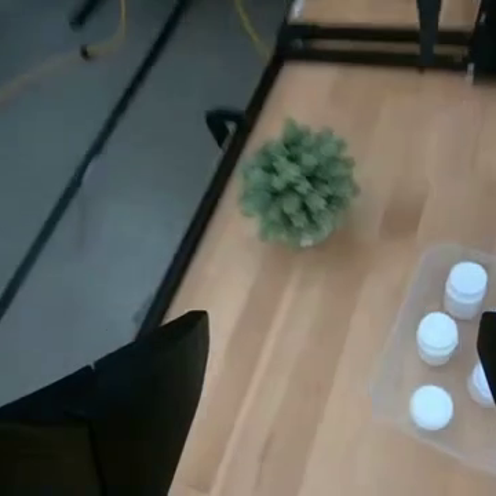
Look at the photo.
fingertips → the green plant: 39.6 cm
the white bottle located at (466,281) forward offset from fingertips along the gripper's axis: 32.2 cm
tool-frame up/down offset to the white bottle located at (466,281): down 12.9 cm
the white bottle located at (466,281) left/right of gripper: right
